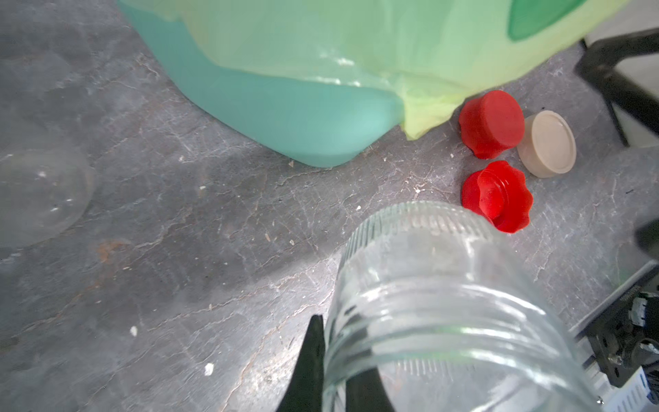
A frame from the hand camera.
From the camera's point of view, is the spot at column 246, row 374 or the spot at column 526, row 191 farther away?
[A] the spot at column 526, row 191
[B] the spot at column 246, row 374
A
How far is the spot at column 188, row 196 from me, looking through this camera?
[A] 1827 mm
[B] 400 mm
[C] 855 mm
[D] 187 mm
D
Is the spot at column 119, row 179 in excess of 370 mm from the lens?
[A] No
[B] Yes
A
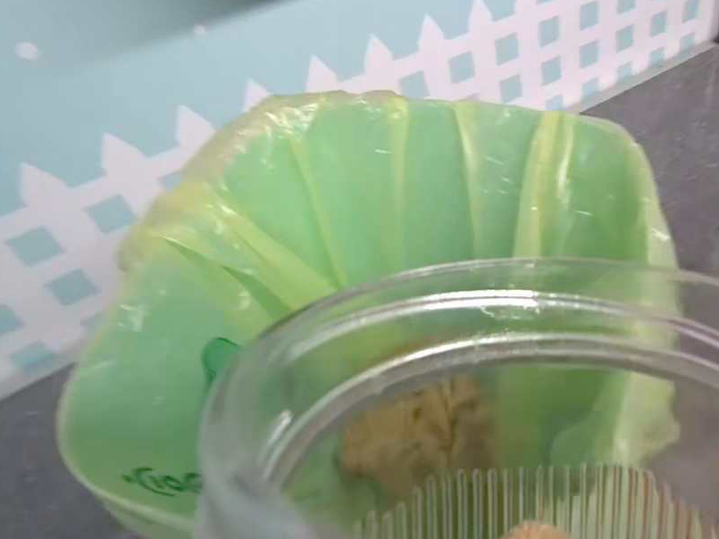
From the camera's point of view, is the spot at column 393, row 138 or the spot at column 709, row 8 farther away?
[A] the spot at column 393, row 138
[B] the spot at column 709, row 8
B
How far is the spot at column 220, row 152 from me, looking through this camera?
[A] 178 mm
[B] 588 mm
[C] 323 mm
C
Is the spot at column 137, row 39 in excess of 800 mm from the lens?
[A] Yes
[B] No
B
